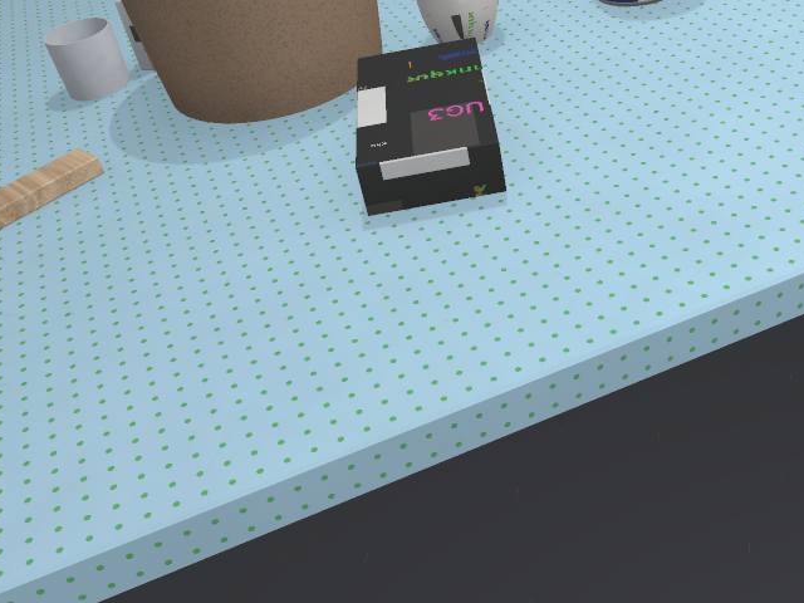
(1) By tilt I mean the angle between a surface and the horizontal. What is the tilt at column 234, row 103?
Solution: ~84 deg.
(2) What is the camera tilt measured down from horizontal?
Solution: ~37 deg.
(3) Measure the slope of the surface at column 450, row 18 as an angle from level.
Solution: ~81 deg.
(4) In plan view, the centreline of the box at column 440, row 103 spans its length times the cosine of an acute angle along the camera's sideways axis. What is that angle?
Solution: ~88 deg.
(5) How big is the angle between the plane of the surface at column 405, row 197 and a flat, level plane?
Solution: ~90 deg.
